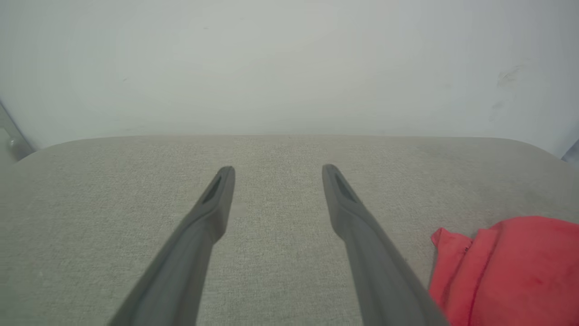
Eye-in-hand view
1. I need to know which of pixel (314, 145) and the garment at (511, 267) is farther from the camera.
pixel (314, 145)
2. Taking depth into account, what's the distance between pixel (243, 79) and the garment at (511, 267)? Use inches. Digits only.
22.0
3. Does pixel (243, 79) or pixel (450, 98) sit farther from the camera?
pixel (450, 98)
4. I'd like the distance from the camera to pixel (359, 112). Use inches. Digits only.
24.9
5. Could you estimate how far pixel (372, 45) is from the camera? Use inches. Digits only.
21.0
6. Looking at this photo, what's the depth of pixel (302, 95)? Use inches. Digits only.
23.1
